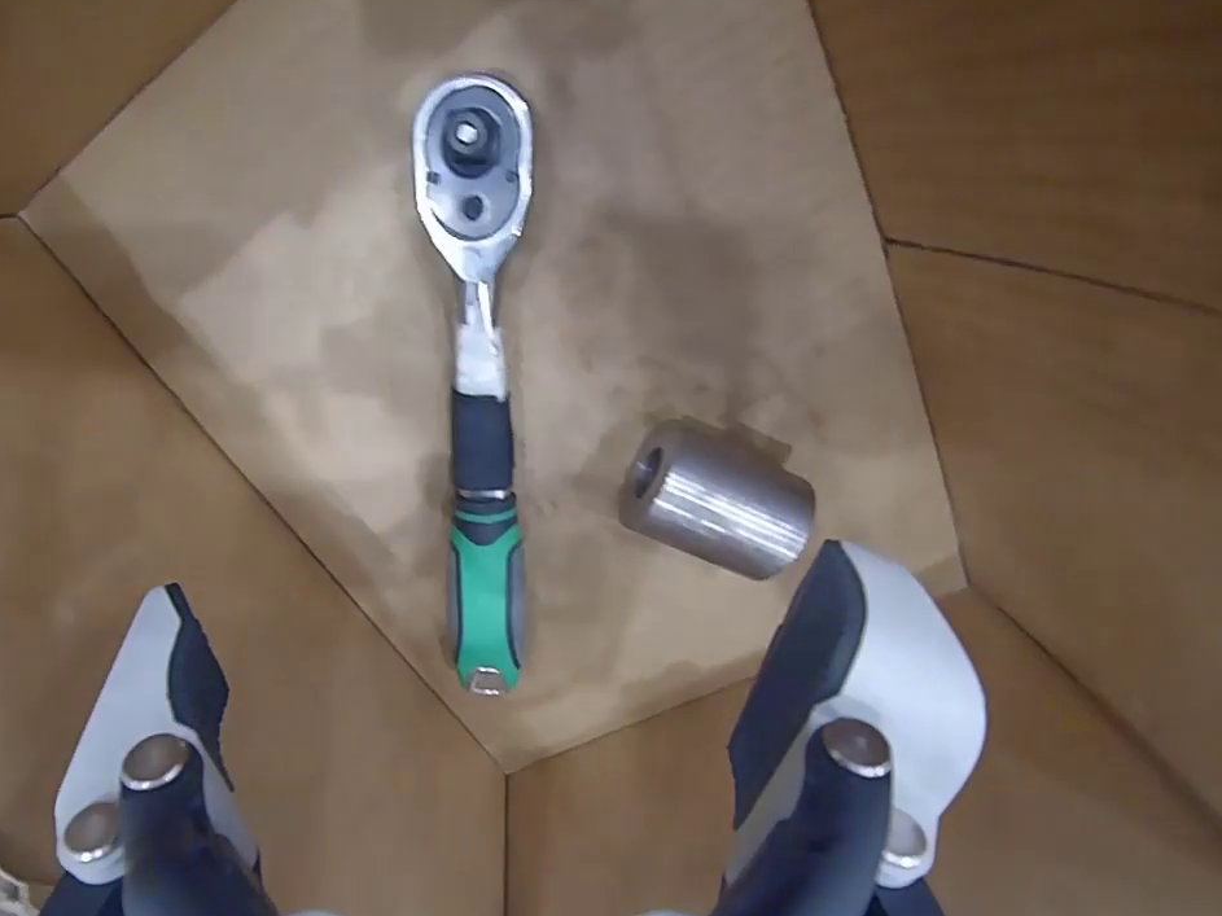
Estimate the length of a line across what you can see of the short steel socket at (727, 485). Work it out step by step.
Real size ≈ 4.0 cm
Edge pixels: (696, 556), (746, 443)
Apparent size = √((746 − 696)² + (556 − 443)²) = 124 px
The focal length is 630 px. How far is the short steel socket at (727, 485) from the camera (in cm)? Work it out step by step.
Distance from the camera = focal length × real size / apparent size = 630 × 4.0 / 124 = 20.3 cm
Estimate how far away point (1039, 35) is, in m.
0.10
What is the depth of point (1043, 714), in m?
0.20
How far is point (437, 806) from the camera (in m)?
0.26
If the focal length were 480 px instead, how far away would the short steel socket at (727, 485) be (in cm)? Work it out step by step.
Distance from the camera = focal length × real size / apparent size = 480 × 4.0 / 124 = 15.5 cm
